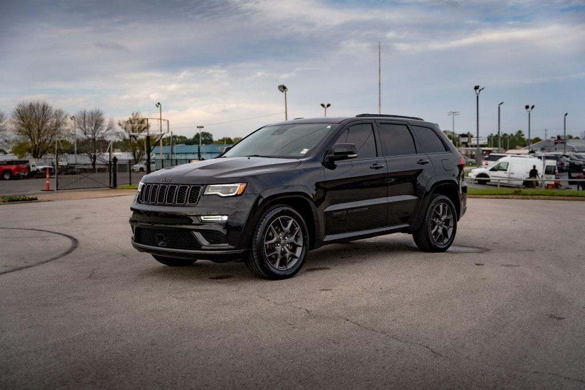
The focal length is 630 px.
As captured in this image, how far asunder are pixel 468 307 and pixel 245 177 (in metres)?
2.66

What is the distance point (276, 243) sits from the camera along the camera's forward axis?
7070 millimetres

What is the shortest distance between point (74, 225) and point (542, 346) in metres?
11.0

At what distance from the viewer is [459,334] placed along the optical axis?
4992 millimetres

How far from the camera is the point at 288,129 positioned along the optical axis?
27.9ft

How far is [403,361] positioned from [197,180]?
11.0 feet

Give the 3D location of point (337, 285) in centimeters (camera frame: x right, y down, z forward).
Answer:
(49, 98, 685)

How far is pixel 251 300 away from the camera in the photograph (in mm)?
6168

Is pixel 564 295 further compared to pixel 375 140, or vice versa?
pixel 375 140

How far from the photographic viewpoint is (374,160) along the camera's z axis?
8.36 meters

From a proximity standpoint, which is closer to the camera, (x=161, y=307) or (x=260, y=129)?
(x=161, y=307)

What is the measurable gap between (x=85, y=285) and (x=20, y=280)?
0.93 metres

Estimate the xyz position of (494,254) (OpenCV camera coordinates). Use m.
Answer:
(2.90, 0.85, 9.10)

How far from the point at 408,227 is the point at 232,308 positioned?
3735mm

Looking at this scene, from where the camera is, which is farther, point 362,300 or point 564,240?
point 564,240

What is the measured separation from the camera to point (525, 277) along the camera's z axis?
7.34 m

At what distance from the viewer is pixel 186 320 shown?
17.8 feet

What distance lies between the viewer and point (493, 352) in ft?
15.0

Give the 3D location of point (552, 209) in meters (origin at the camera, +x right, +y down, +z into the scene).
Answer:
(7.27, 0.41, 17.72)

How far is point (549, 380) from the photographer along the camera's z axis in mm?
4016

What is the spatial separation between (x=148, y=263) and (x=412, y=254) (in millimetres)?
3689

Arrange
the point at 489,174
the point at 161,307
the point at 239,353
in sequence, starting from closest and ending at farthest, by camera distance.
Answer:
the point at 239,353 → the point at 161,307 → the point at 489,174

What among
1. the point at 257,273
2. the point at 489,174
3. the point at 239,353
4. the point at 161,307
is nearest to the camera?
the point at 239,353
